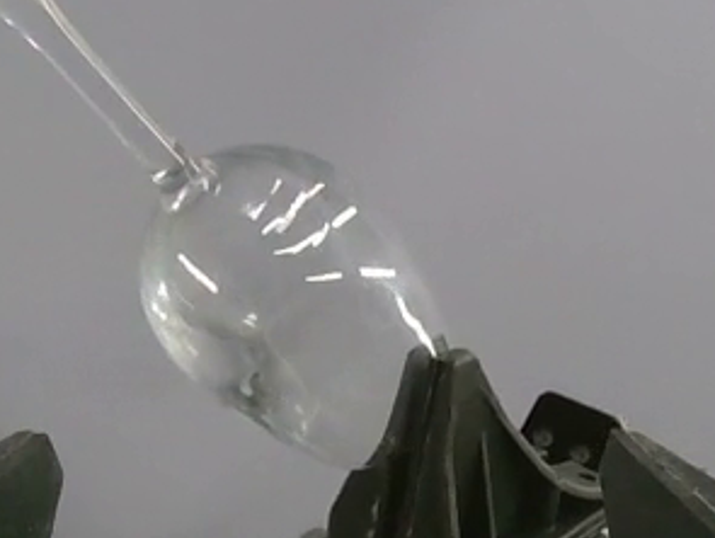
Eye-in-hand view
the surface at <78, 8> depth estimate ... 69.5 cm
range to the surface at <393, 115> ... 66.7 cm
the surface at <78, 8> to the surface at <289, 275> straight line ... 52.0 cm
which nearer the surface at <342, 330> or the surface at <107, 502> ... The surface at <342, 330>
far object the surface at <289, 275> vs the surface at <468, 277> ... The surface at <468, 277>
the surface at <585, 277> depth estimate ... 66.4 cm
